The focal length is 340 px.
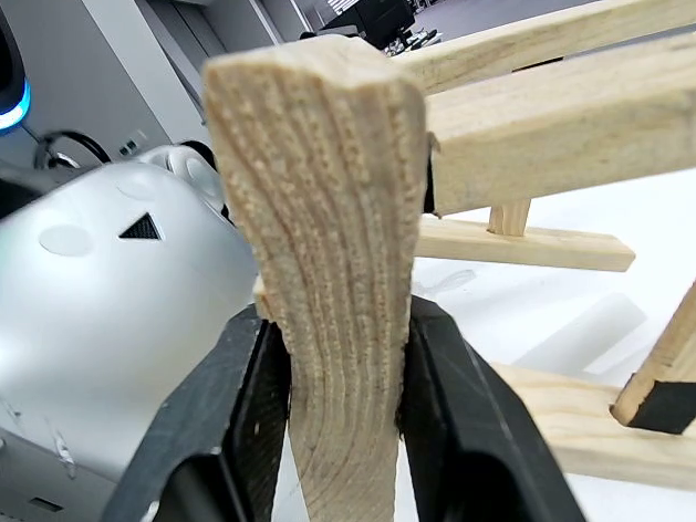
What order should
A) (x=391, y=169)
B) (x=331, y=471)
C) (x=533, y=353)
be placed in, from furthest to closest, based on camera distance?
(x=533, y=353), (x=331, y=471), (x=391, y=169)

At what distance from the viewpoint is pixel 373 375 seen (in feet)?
0.226

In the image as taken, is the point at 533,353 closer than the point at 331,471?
No

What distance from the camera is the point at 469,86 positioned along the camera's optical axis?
7.6 centimetres

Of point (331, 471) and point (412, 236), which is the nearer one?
point (412, 236)

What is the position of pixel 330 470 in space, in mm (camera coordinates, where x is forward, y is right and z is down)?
(83, -5, 54)

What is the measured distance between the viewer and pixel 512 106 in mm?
67

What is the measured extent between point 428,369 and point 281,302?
0.097 feet

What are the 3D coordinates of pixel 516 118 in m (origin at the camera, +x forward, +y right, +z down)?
(0.064, 0.031, -0.026)

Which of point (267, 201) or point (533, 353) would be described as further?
point (533, 353)

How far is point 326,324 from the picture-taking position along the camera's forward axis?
0.064 meters

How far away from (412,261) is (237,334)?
0.122ft

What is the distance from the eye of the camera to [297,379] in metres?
0.071

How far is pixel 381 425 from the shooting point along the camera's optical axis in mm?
75

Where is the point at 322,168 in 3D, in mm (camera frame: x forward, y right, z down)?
(56, -4, -15)

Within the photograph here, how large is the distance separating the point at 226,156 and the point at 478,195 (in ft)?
0.155

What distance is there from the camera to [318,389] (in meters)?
0.071

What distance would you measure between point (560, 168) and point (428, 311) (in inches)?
1.49

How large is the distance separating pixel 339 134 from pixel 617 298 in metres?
0.354

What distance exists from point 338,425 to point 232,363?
31 mm

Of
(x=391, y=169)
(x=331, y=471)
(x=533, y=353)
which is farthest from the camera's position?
(x=533, y=353)

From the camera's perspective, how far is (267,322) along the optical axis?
0.068 metres

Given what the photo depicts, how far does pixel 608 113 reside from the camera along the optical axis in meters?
0.064
